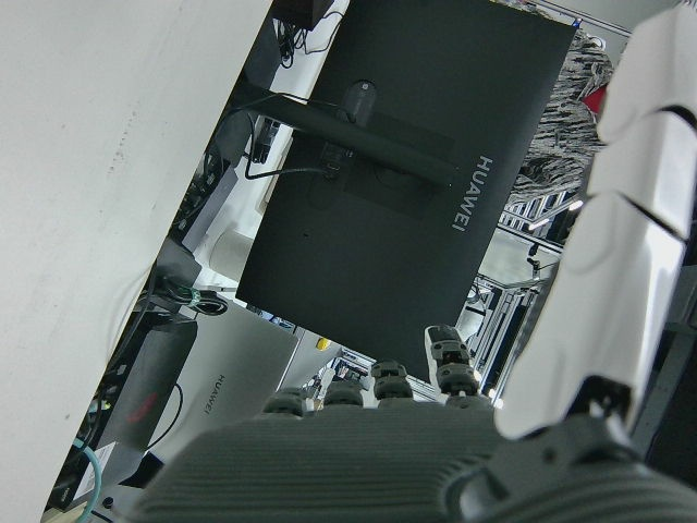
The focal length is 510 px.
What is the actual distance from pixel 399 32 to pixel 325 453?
0.73 meters

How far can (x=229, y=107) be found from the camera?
660mm

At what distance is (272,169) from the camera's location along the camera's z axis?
0.99 metres

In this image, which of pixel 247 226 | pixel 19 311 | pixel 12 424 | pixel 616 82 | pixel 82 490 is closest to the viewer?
pixel 616 82

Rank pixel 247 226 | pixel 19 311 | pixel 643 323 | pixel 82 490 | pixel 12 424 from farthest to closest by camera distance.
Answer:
pixel 247 226
pixel 82 490
pixel 12 424
pixel 19 311
pixel 643 323

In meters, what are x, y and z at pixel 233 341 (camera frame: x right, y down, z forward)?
(-0.200, 0.131, 0.867)

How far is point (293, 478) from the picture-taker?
0.09 m

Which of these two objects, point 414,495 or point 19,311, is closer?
point 414,495

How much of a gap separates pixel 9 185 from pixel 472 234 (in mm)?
533

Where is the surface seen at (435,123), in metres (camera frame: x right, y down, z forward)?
(0.118, -0.196, 0.701)

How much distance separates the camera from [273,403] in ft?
0.49

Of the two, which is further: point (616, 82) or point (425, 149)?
point (425, 149)

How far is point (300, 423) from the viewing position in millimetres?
102

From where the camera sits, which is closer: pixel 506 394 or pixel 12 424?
pixel 506 394

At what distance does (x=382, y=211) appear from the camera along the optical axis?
70.8 centimetres

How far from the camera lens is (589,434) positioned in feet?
0.24

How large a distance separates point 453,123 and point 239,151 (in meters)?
0.33

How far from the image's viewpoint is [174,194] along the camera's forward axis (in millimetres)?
518

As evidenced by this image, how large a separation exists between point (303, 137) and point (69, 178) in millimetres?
407

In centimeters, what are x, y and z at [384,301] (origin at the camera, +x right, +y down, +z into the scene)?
(4.9, 5.0, 70.8)

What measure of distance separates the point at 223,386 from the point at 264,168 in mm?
400

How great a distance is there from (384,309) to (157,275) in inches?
12.13

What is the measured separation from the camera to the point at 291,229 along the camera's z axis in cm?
73.2
